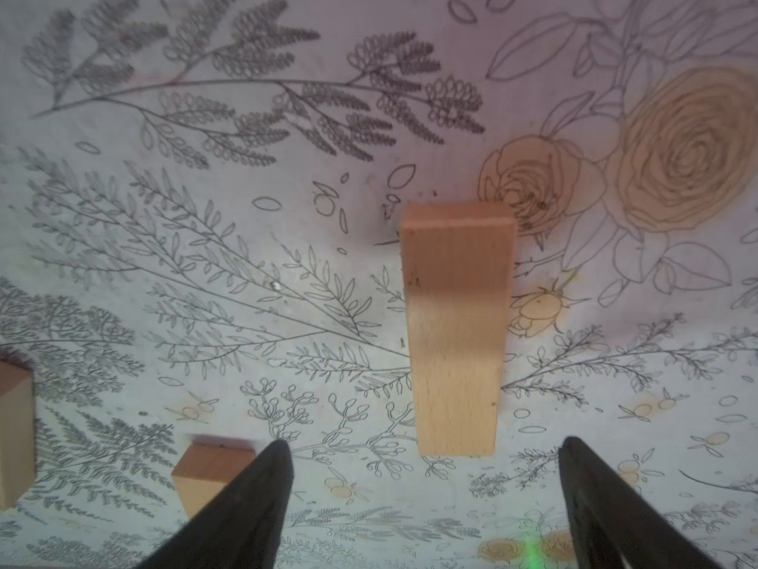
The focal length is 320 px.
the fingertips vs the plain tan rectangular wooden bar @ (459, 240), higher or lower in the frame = lower
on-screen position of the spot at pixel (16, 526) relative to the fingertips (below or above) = below
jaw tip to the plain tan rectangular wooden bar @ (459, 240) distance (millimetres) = 62
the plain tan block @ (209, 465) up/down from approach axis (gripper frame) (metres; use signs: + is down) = 0.046
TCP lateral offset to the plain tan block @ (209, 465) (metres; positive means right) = -0.097
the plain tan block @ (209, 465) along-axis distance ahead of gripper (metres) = 0.030
